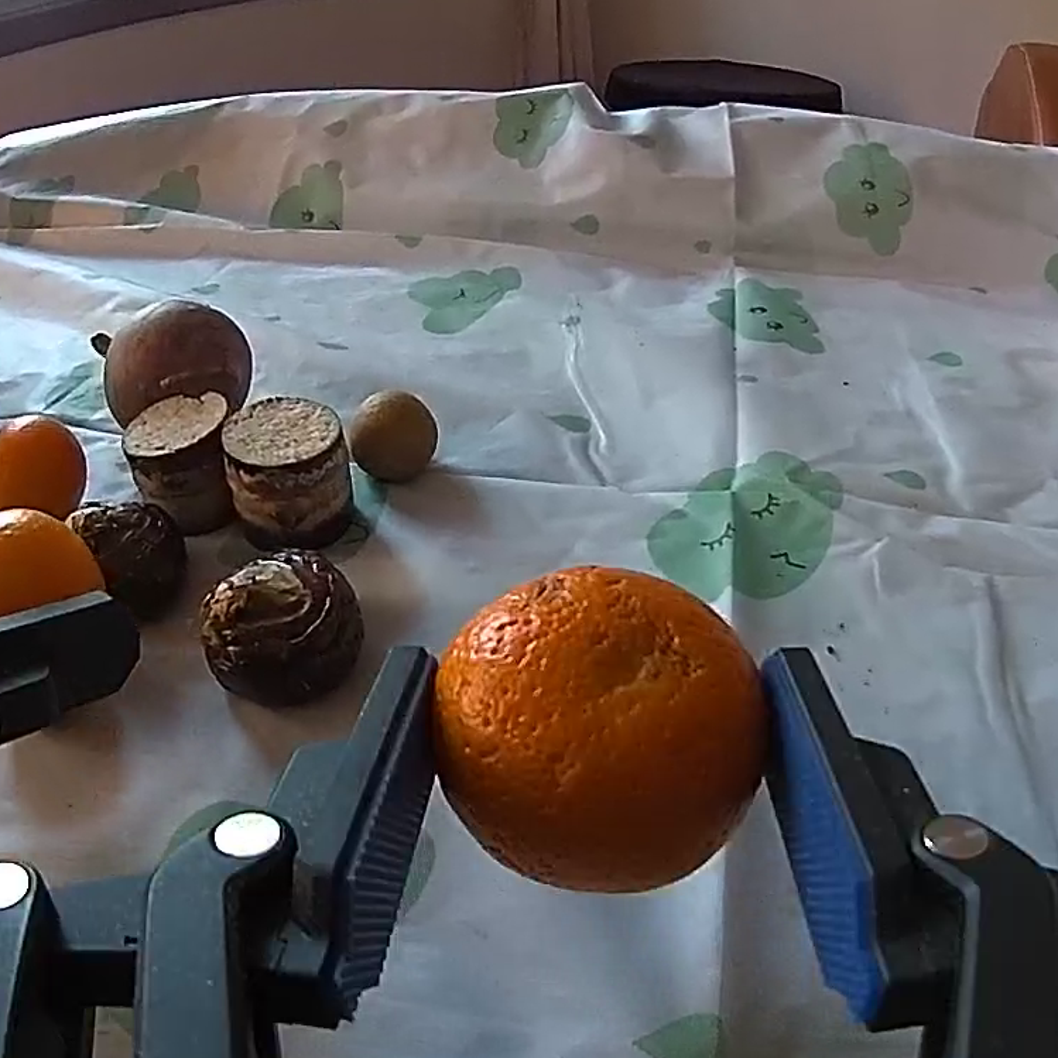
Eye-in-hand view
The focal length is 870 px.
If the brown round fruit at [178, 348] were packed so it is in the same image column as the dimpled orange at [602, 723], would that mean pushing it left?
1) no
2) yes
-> 1
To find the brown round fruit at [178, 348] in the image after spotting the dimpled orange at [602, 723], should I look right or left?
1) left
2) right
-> 1
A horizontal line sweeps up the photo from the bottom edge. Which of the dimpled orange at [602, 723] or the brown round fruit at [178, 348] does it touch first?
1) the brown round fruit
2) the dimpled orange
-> 2
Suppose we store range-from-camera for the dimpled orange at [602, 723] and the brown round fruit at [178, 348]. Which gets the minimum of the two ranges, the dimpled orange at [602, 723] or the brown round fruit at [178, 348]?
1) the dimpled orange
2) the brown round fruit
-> 1
